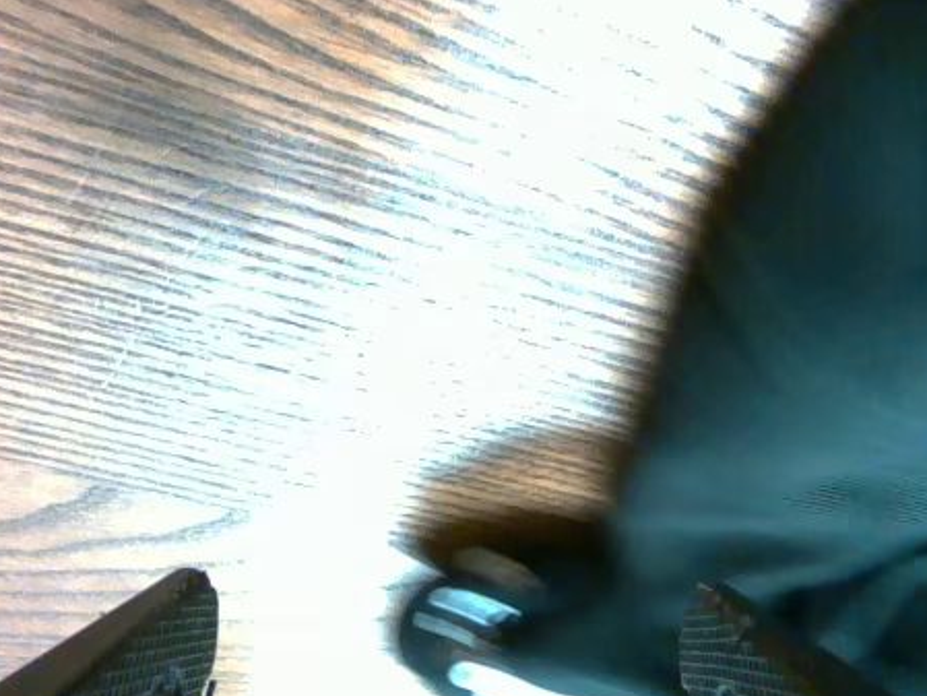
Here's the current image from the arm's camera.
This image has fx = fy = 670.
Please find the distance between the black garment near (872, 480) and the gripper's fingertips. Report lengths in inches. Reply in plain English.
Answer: The gap from the gripper tips to the black garment near (872, 480) is around 4.4 inches.
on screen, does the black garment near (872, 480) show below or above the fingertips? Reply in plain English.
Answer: The black garment near (872, 480) appears above the fingertips in the image.
